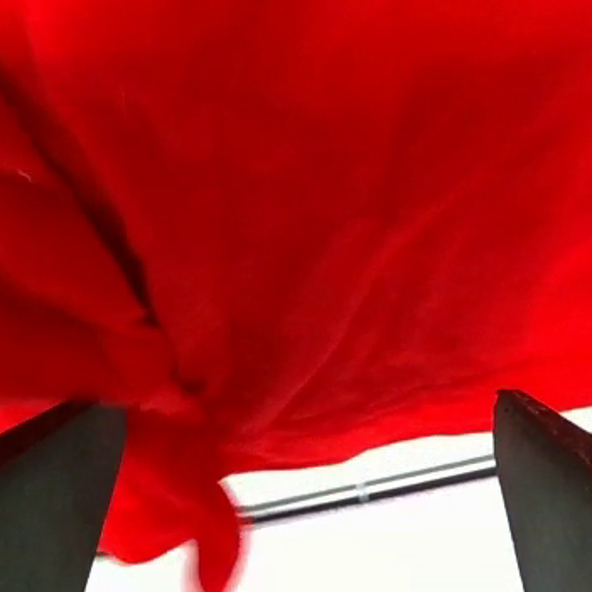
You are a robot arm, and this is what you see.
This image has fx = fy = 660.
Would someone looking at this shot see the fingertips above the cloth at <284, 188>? No
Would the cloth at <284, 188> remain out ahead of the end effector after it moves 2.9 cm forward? No
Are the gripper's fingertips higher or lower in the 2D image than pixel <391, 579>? Higher
